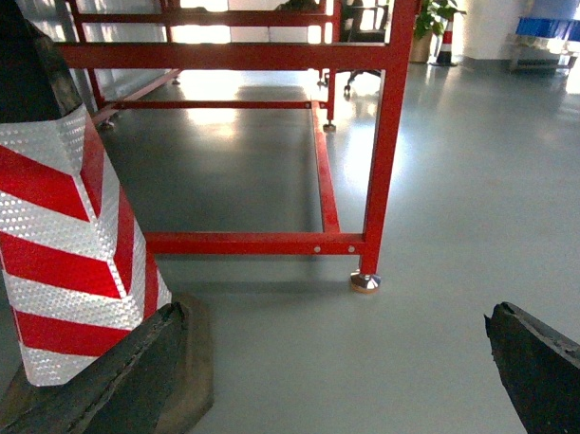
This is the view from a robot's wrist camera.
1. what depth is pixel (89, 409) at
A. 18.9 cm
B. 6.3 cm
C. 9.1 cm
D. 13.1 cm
B. 6.3 cm
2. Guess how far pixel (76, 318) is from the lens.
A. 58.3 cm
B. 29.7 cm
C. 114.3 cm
A. 58.3 cm
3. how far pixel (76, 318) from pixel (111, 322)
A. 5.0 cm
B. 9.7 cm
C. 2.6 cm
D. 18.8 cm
A. 5.0 cm
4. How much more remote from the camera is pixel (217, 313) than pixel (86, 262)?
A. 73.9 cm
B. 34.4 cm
B. 34.4 cm
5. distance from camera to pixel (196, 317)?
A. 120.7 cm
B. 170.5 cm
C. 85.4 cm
C. 85.4 cm
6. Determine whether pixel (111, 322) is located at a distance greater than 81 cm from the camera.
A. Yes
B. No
B. No
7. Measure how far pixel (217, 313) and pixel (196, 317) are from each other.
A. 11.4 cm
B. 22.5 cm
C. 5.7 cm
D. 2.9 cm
C. 5.7 cm
